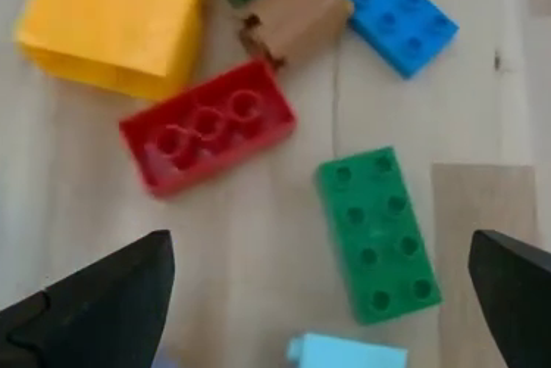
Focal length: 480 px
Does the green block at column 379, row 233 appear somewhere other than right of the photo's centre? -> no
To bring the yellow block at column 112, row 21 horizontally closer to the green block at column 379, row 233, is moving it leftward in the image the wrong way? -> yes
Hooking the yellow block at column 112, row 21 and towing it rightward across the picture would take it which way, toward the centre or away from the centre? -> toward the centre
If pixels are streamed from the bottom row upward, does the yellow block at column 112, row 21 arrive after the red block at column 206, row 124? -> yes
